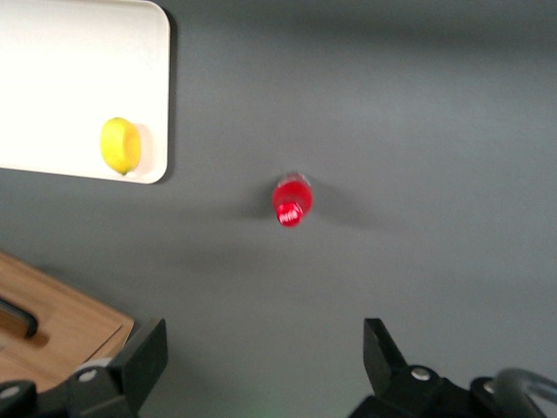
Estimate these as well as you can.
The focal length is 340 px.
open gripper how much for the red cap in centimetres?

roughly 2.8 centimetres

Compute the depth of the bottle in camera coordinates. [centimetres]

roughly 37.8 centimetres

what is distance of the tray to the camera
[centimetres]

roughly 50.5 centimetres

